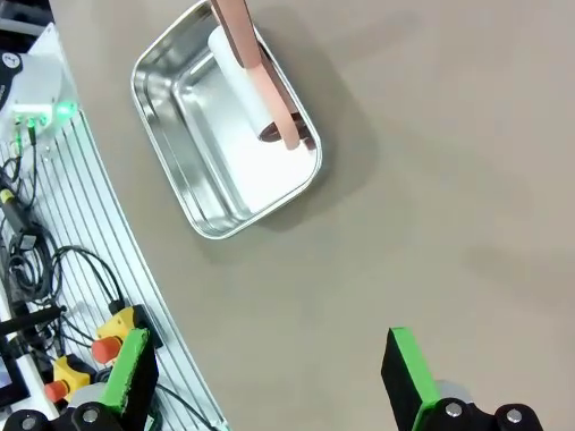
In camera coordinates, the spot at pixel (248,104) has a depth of 12.2 in.
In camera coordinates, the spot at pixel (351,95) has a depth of 12.8 in.
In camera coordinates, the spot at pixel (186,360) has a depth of 23.8 in.
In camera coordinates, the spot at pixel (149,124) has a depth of 13.4 in.
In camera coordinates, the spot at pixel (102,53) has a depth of 17.2 in.
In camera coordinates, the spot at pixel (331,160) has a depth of 13.2 in.
